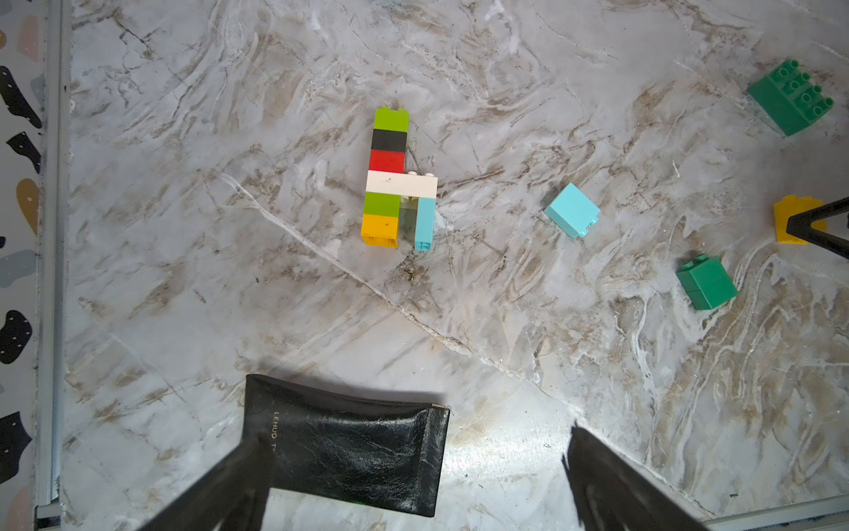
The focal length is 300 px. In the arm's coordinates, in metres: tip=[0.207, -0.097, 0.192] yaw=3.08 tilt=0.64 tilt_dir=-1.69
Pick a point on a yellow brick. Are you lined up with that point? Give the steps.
Yellow brick: pixel (378, 225)
Where the gripper would land if lowered vertically: (410, 370)
Offset right in the image ≈ -0.031 m
Offset up in the image ≈ 0.121 m
Image right, in the arm's axes = (cos(yaw), sin(yaw)) = (cos(3.08), sin(3.08)) = (-0.998, 0.062)
Image up, in the arm's axes = (-sin(yaw), cos(yaw)) = (-0.062, -0.998)
Move = offset right × image right + offset up × image up = -0.031 × (-0.998, 0.062) + 0.121 × (-0.062, -0.998) = (0.023, -0.123) m
Target = tip + move = (0.207, -0.097) + (0.023, -0.123) = (0.230, -0.220) m
Distance to move = √(0.023² + (-0.123)²) = 0.125 m
Lined up (within 0.02 m)? 0.125 ≥ 0.02, so no
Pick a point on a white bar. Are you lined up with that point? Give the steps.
White bar: pixel (408, 185)
Where the gripper would land if lowered vertically: (410, 370)
Offset right in the image ≈ -0.004 m
Offset up in the image ≈ 0.158 m
Image right, in the arm's axes = (cos(yaw), sin(yaw)) = (cos(3.08), sin(3.08)) = (-0.998, 0.062)
Image up, in the arm's axes = (-sin(yaw), cos(yaw)) = (-0.062, -0.998)
Move = offset right × image right + offset up × image up = -0.004 × (-0.998, 0.062) + 0.158 × (-0.062, -0.998) = (-0.006, -0.158) m
Target = tip + move = (0.207, -0.097) + (-0.006, -0.158) = (0.201, -0.255) m
Distance to move = √((-0.006)² + (-0.158)²) = 0.158 m
Lined up (within 0.02 m)? 0.158 ≥ 0.02, so no
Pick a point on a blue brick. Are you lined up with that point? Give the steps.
Blue brick: pixel (570, 211)
Where the gripper would land if lowered vertically: (410, 370)
Offset right in the image ≈ 0.155 m
Offset up in the image ≈ 0.142 m
Image right, in the arm's axes = (cos(yaw), sin(yaw)) = (cos(3.08), sin(3.08)) = (-0.998, 0.062)
Image up, in the arm's axes = (-sin(yaw), cos(yaw)) = (-0.062, -0.998)
Move = offset right × image right + offset up × image up = 0.155 × (-0.998, 0.062) + 0.142 × (-0.062, -0.998) = (-0.163, -0.132) m
Target = tip + move = (0.207, -0.097) + (-0.163, -0.132) = (0.044, -0.229) m
Distance to move = √((-0.163)² + (-0.132)²) = 0.210 m
Lined up (within 0.02 m)? 0.210 ≥ 0.02, so no
